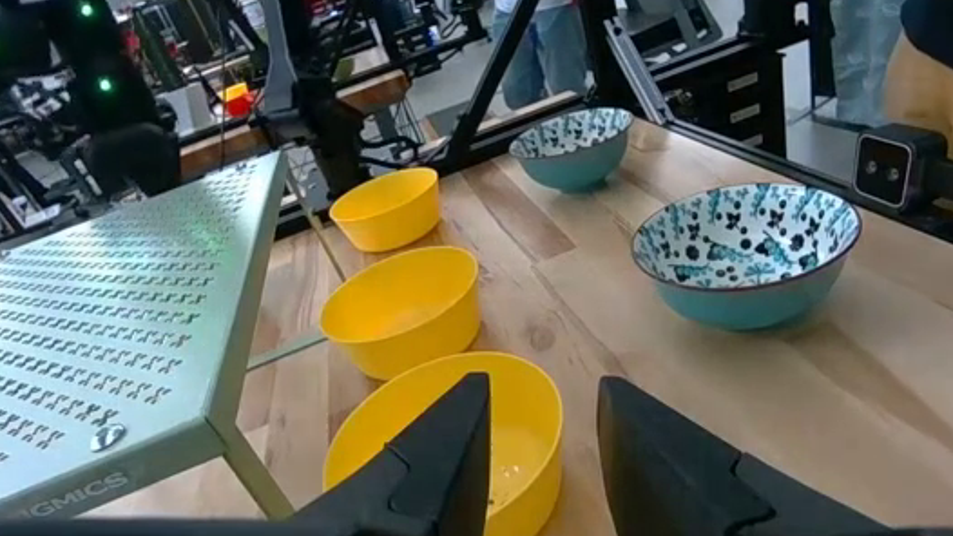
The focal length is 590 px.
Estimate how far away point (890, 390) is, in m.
0.289
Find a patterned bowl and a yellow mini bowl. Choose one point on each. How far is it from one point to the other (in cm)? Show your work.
Patterned bowl: pixel (740, 250), depth ≈ 39.5 cm
Yellow mini bowl: pixel (385, 214), depth ≈ 57.5 cm
Gap across the image ≈ 28.0 cm
Depth gap = 57.5 − 39.5 = 18.0 cm
Distance = √(gap across the image² + depth gap²) = √(28.0² + 18.0²) = 33.3 cm
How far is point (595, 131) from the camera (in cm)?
63.8
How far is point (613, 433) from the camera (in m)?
0.095
